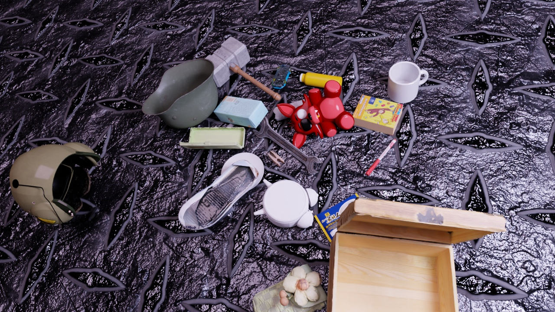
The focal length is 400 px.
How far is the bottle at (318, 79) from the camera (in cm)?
131.1
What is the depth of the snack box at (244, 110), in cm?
127.5
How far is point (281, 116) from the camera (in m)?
1.251
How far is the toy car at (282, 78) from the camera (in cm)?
135.6
